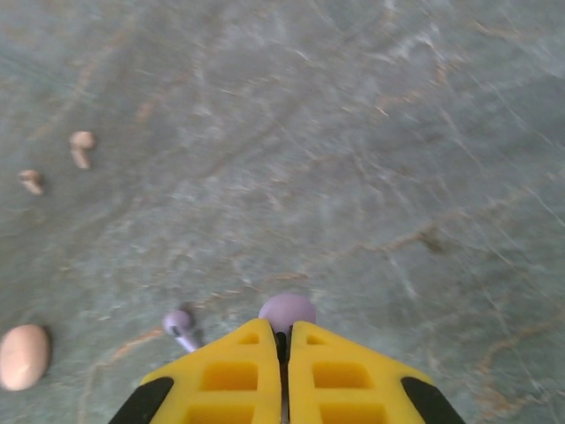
- proximity winner the spot at <386, 261> vs the lilac earbud at <287, 312>: The lilac earbud at <287, 312>.
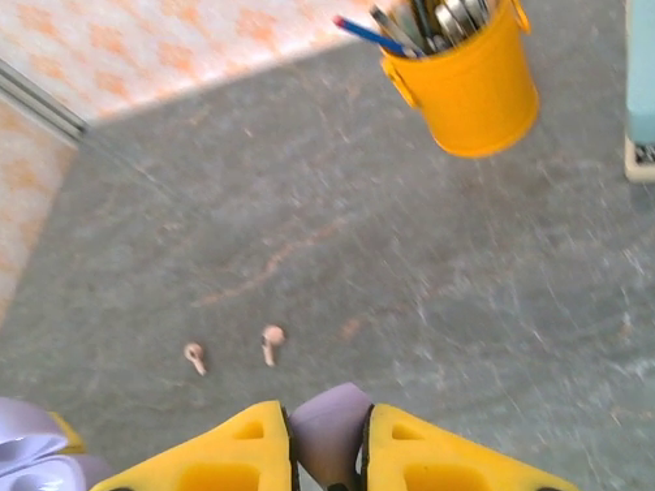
- proximity winner the spot at <504, 65> vs the spot at <550, 81>: The spot at <504, 65>.
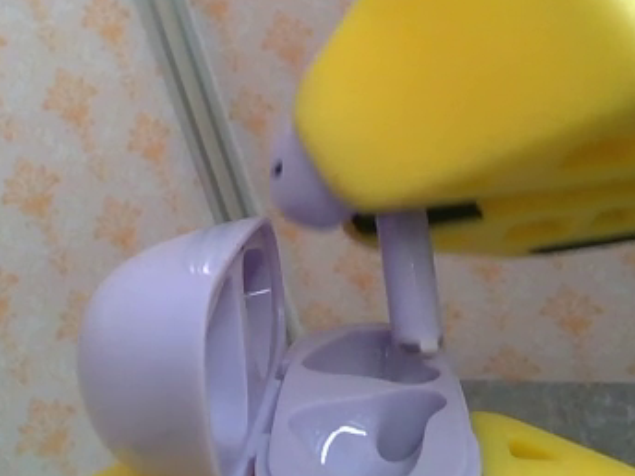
- proximity winner the spot at <65, 299> vs the lilac earbud at <412, 268>: The lilac earbud at <412, 268>.
